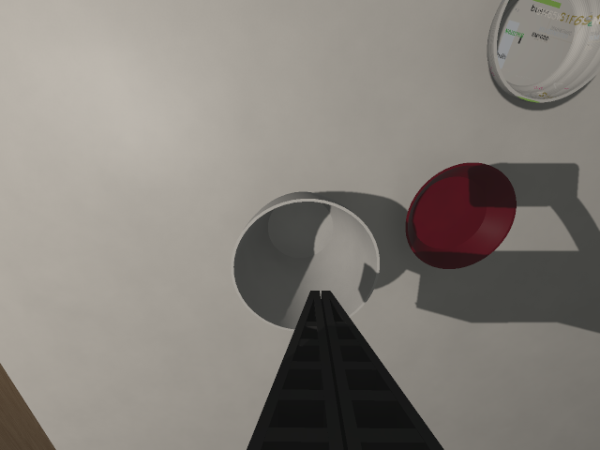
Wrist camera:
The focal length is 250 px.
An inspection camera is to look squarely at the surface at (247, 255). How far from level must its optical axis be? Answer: Approx. 9 deg
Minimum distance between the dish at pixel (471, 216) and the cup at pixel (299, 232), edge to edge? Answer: Approx. 5 centimeters
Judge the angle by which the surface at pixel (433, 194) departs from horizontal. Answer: Approx. 0 deg
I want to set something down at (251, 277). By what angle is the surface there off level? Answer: Approx. 83 deg
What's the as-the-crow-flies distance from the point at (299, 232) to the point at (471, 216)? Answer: Approx. 15 centimeters
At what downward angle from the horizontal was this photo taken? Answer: Approx. 71 deg
